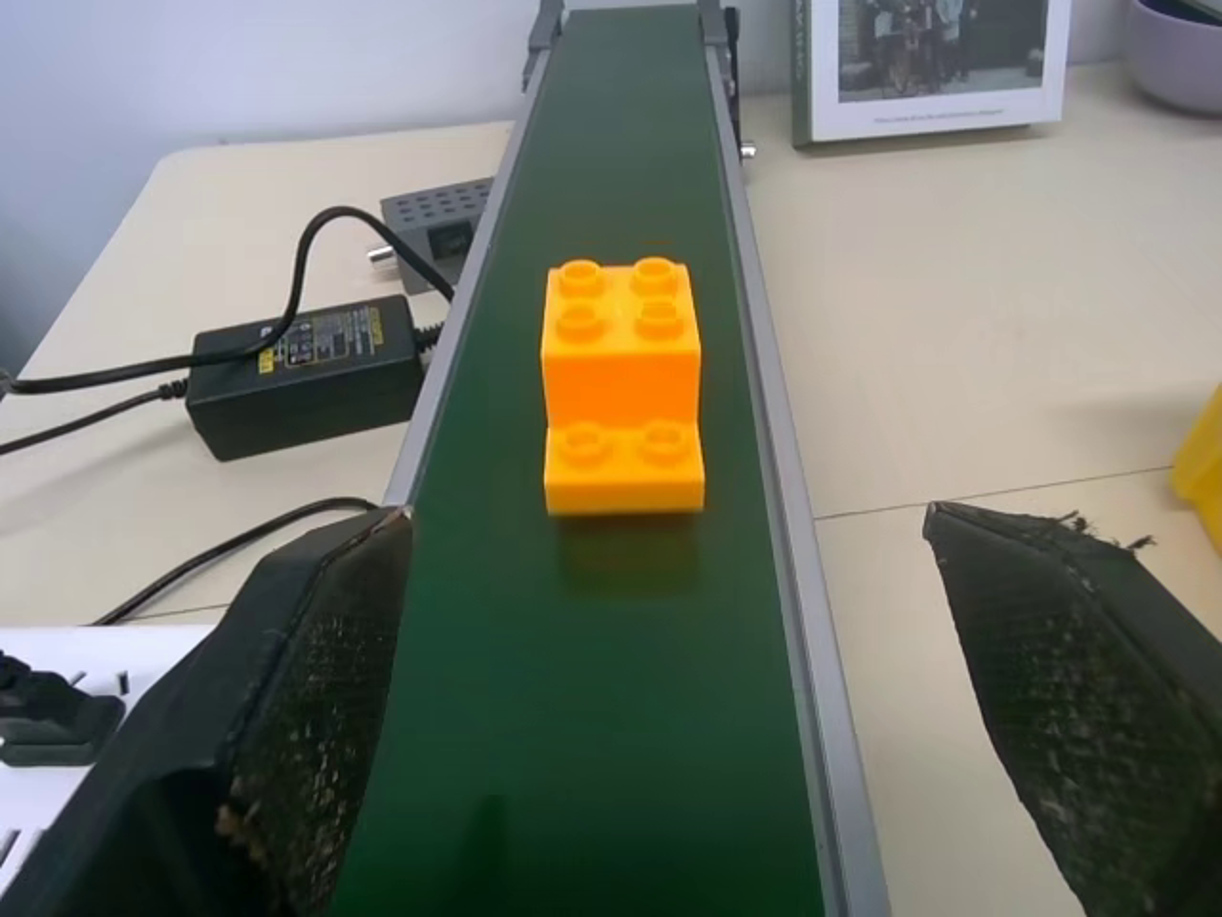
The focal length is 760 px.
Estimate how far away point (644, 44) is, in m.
0.421
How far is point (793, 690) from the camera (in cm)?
13.4
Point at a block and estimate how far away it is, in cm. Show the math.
Position in the image: (621, 383)
Endpoints: (619, 267), (625, 513)
Size in pixels = √((625 - 619)² + (513 - 267)²) = 246 px
Actual size ≈ 5.4 cm
Distance = focal length × actual size / size in pixels = 760 × 5.4 / 246 = 16.7 cm
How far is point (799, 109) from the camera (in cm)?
46.3
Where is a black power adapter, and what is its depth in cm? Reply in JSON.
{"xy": [308, 373], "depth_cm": 29.4}
